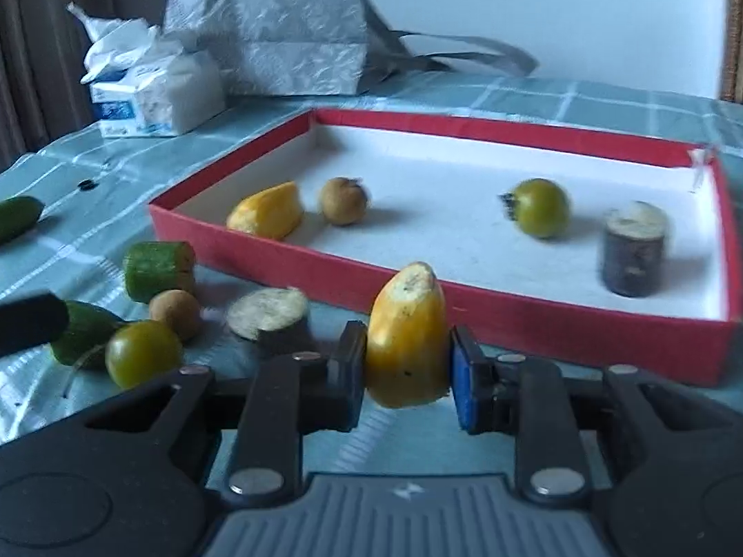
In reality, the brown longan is 30 millimetres wide.
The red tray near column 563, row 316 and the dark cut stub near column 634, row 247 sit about 61 millimetres from each other.
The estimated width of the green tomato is 33 millimetres.
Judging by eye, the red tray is 187 millimetres from the camera.
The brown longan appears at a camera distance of 300 millimetres.
